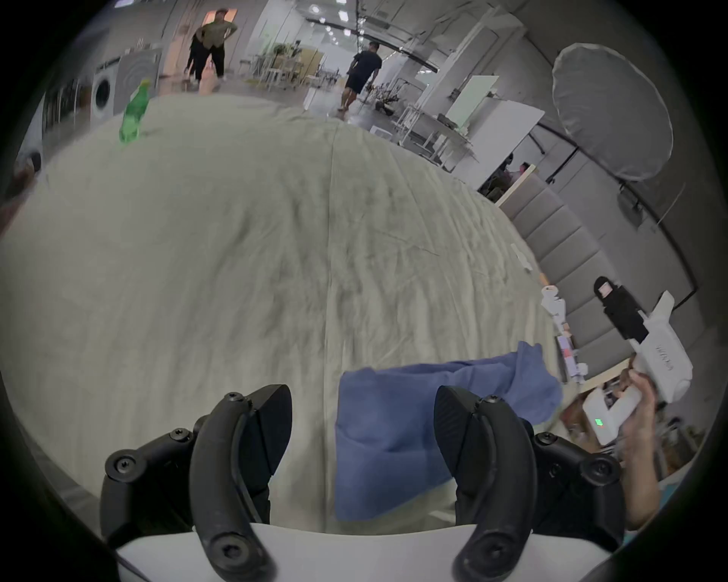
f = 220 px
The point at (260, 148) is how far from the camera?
Maybe 33.8 centimetres.
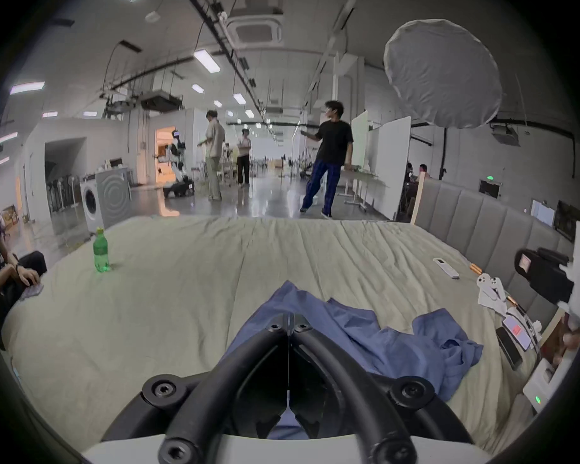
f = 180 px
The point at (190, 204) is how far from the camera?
Maybe 330.9 centimetres.
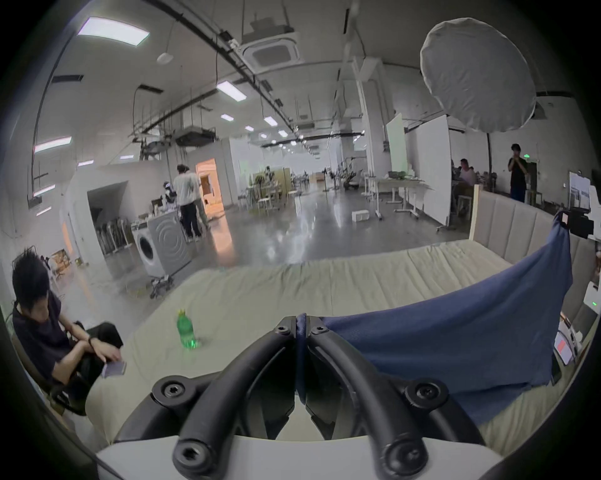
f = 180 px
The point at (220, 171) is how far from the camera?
Maybe 638.9 centimetres.
